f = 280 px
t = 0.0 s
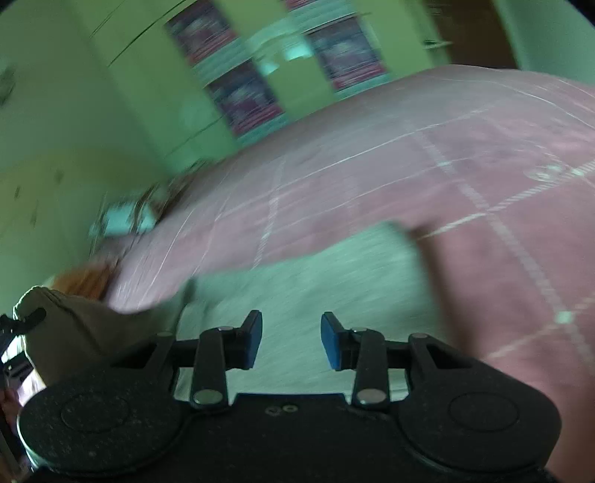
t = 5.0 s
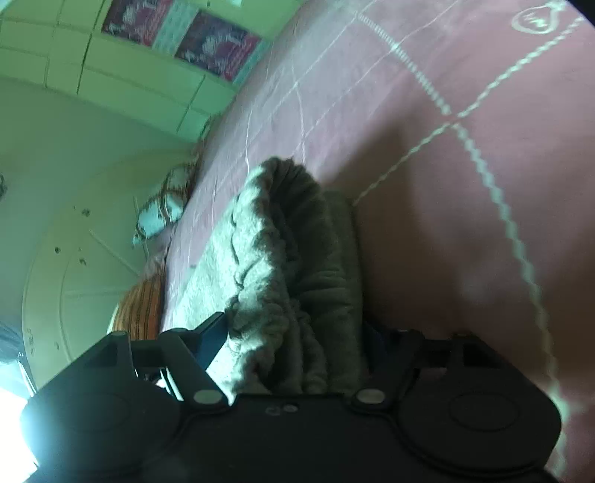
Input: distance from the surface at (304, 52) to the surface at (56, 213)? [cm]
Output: Around 140.8 centimetres
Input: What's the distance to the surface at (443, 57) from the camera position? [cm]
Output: Around 12.0 centimetres
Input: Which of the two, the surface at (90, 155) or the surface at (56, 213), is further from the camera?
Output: The surface at (90, 155)
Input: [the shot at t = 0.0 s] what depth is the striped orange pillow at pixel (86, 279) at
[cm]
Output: Around 62.9 centimetres
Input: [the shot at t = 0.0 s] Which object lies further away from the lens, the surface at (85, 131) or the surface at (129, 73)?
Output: The surface at (129, 73)
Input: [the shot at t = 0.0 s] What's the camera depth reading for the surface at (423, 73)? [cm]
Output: Around 90.2 centimetres
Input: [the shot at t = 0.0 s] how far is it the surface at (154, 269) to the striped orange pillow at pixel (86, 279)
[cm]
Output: Around 27.9 centimetres
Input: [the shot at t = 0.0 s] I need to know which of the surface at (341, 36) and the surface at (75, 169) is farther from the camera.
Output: The surface at (341, 36)
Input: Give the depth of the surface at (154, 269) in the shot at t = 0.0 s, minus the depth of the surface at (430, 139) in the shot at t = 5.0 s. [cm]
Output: 46.1 centimetres
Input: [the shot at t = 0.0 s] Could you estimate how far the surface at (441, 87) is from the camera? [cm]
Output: Around 62.6 centimetres
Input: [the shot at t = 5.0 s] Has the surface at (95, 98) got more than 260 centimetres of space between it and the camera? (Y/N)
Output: N
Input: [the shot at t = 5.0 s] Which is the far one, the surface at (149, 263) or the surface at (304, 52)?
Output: The surface at (149, 263)
